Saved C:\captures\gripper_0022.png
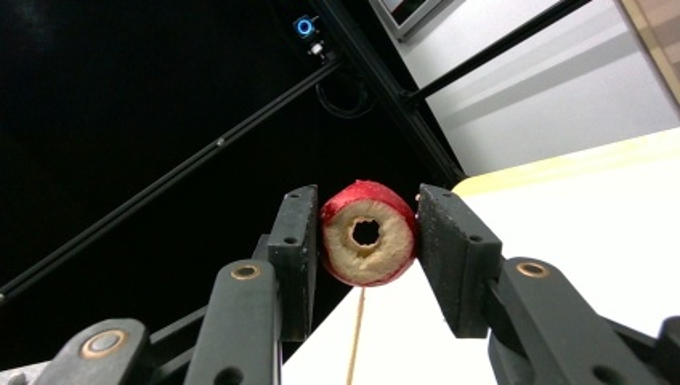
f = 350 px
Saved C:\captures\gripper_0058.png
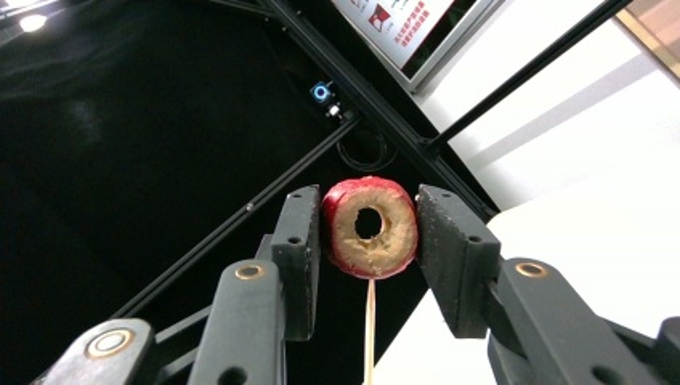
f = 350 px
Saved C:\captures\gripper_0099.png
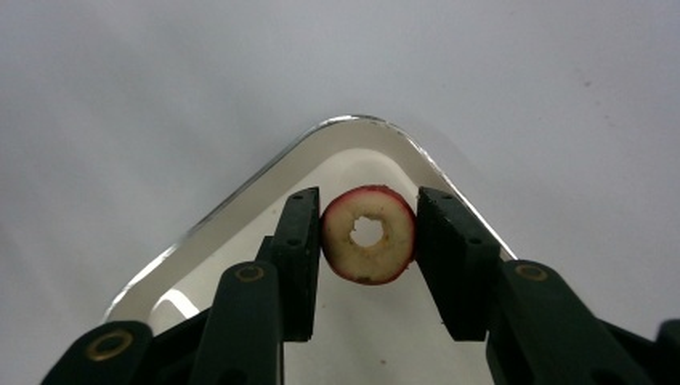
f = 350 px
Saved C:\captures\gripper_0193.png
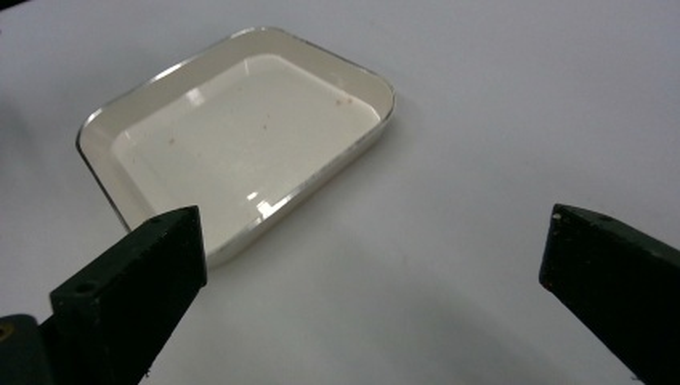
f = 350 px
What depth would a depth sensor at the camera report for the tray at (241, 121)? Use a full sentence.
The camera depth at the tray at (241, 121) is 8.4 inches.
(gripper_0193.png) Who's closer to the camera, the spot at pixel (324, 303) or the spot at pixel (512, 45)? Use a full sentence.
Between the spot at pixel (324, 303) and the spot at pixel (512, 45), the one that comes first in depth is the spot at pixel (324, 303).
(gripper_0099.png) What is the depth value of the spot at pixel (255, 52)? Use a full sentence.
The camera is separated from the spot at pixel (255, 52) by 6.1 inches.
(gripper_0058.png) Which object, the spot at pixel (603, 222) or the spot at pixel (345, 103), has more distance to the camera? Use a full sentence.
Comparing the spot at pixel (603, 222) with the spot at pixel (345, 103), the object at greater depth is the spot at pixel (345, 103).
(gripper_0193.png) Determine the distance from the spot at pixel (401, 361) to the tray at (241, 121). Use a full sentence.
As the crow flies, the spot at pixel (401, 361) to the tray at (241, 121) is 6.3 inches.
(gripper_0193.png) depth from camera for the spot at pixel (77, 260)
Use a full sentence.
The spot at pixel (77, 260) sits 6.7 inches from the camera.
